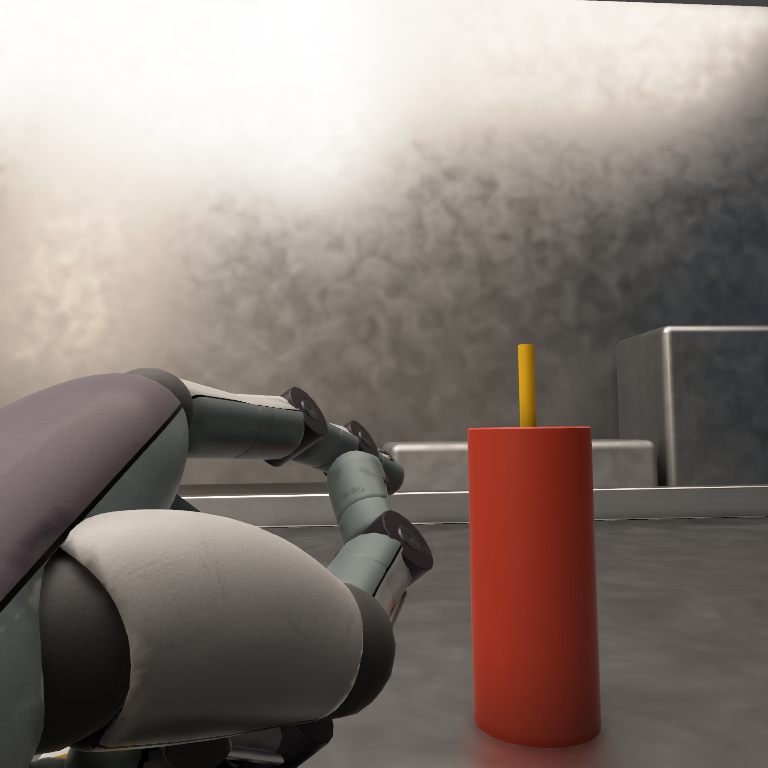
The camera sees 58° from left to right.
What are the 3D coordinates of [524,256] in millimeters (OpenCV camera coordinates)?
(372, -338, 1830)

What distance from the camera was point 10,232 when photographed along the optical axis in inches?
68.38

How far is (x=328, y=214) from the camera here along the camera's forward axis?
1.800 metres

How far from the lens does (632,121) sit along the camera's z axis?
1880 mm

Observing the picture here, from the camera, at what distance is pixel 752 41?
1924 mm

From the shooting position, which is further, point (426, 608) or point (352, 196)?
point (352, 196)

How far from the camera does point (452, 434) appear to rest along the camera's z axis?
1781 mm

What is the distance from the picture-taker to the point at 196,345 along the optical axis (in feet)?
5.741

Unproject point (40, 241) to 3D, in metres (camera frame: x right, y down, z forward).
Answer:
(-0.866, -0.359, 1.741)

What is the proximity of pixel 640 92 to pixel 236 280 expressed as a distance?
3.966 feet

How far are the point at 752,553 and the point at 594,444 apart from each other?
70.2cm

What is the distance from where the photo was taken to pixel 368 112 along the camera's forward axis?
71.96 inches

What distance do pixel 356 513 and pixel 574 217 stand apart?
1825 mm

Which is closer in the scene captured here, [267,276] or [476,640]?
[476,640]

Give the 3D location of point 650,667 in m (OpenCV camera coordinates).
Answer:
(0.156, 0.166, 0.405)

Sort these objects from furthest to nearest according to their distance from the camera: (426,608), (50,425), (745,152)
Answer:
1. (745,152)
2. (426,608)
3. (50,425)

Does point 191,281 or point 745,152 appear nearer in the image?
point 191,281

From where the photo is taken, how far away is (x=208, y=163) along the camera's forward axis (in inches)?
70.33

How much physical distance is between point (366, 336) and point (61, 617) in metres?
1.716

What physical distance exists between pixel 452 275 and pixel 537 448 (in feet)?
5.037

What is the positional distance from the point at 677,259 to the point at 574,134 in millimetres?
437

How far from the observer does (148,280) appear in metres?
1.753

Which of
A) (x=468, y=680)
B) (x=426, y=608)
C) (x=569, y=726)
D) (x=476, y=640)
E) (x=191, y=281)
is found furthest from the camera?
(x=191, y=281)
